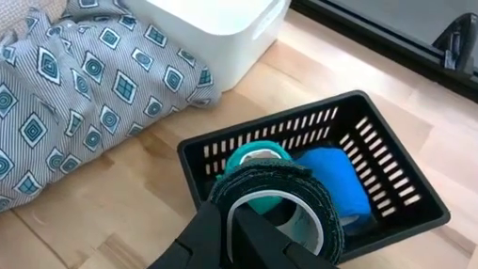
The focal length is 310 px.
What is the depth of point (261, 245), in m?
0.07
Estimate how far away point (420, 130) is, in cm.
29.2
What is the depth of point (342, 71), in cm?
32.3
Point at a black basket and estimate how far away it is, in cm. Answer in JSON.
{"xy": [340, 121], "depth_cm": 25.9}
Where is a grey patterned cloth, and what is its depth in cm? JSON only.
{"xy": [43, 102], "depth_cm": 21.3}
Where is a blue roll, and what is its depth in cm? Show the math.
Position in the image: (326, 160)
Edge pixels: (314, 148), (367, 221)
Apparent size = √((367 - 314)² + (221 - 148)²) = 90 px
Real size ≈ 6.7 cm
Depth = focal length · real size / apparent size = 310 · 6.7 / 90 = 23.1 cm
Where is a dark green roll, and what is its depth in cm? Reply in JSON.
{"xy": [262, 174], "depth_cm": 11.1}
